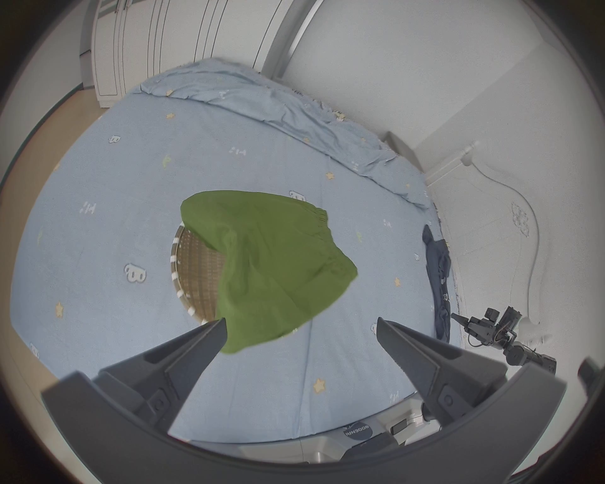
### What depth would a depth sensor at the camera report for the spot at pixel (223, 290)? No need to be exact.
Approx. 17 cm

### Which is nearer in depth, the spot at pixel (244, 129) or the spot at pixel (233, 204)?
The spot at pixel (233, 204)

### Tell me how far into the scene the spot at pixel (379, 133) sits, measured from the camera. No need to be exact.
Approx. 139 cm

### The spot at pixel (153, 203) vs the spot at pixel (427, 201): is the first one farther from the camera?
No

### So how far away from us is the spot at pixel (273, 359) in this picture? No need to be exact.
Approx. 28 cm

